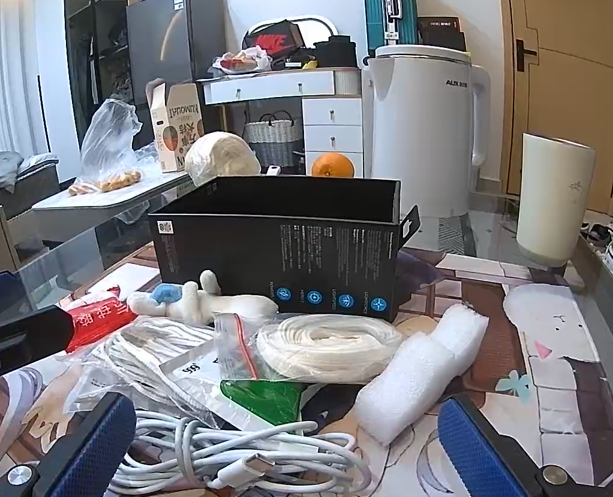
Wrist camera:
Operator: what depth is point (218, 80) at
Give it in inches. Round it.
Robot: 82
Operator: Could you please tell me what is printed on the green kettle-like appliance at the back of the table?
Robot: It's actually white, and it reads "AUX".
Operator: Of the open black box near (288, 246) and point (122, 239), which lies nearer to the camera?
Robot: open black box near (288, 246)
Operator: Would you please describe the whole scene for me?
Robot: A cluttered glass table with a colourful printed surface holds an open box, bundled cables, small plastic packets and a piece of white foam. Behind them are an orange fruit, a pale cup and a tall appliance with a handle. In the background there is a white desk with drawers, a dark cabinet and a wooden door, and two blue-and-black gripper fingers show at the bottom edge.
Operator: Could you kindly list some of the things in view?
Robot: Box, cables, foam, plastic packets, orange fruit, cup, desk, door
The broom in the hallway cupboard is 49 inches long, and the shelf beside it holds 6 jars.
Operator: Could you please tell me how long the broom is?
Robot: 49 inches
Operator: in the picture how much farther away point (246, 62) is than the point near (166, 293)
Give it in inches. Round it.
Robot: 71
Operator: Is point (454, 38) located more distant from the camera compared to point (492, 164)? True or false?
Robot: false
